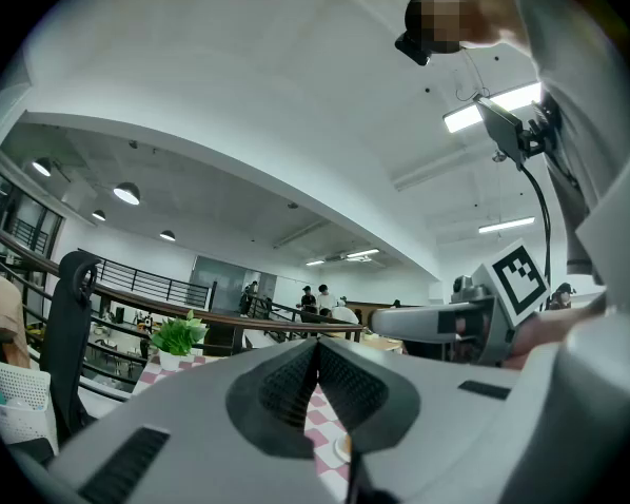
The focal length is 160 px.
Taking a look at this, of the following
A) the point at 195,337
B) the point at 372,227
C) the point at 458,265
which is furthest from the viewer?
the point at 458,265

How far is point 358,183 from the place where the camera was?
2054mm

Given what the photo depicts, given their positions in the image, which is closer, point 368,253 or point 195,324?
point 195,324

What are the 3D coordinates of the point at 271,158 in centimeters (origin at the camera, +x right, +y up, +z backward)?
(-39.7, 85.7, -131.8)

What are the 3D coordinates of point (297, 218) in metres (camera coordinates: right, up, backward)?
(-0.528, 1.015, -4.772)

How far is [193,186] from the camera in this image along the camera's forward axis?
3.562m

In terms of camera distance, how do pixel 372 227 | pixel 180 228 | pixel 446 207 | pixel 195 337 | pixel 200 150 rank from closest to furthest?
1. pixel 195 337
2. pixel 200 150
3. pixel 372 227
4. pixel 446 207
5. pixel 180 228

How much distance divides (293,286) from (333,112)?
5.990 metres

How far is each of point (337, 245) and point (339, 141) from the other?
4266mm

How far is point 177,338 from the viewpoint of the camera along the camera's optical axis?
17.97 inches

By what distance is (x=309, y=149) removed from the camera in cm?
162.3

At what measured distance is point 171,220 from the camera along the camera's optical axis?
4594mm

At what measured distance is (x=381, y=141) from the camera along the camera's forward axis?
2173 mm

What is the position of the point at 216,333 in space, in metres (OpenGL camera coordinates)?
(-3.192, -2.616, -4.276)

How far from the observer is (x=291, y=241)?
5968mm

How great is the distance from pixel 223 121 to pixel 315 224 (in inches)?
143.66

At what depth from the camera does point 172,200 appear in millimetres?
4182

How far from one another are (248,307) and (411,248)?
6.056 m

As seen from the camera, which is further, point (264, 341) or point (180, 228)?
point (180, 228)

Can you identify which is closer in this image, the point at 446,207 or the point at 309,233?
the point at 446,207

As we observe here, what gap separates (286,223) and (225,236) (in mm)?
2651

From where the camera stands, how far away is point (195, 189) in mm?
3685

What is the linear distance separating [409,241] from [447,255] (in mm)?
2429
